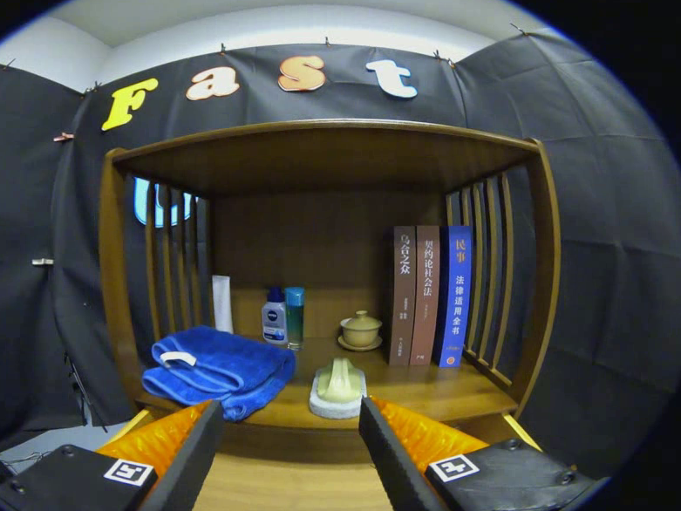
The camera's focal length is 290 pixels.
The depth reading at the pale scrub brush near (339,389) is 30.4 centimetres.
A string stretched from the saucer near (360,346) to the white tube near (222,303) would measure 29.2 centimetres.
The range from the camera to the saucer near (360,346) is 52.2 centimetres.
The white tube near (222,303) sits 53.1 centimetres from the camera.
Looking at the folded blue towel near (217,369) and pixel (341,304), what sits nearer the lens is the folded blue towel near (217,369).
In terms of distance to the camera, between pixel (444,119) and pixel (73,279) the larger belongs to pixel (444,119).
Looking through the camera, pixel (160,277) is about 41.5 centimetres away.
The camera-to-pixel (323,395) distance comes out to 30.6 centimetres.
